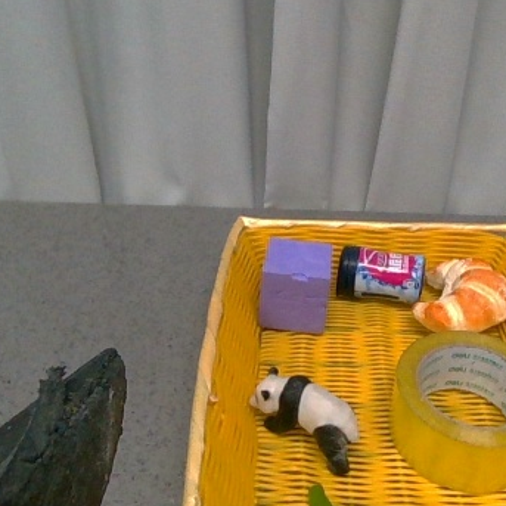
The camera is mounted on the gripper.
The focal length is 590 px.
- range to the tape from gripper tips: 0.308 m
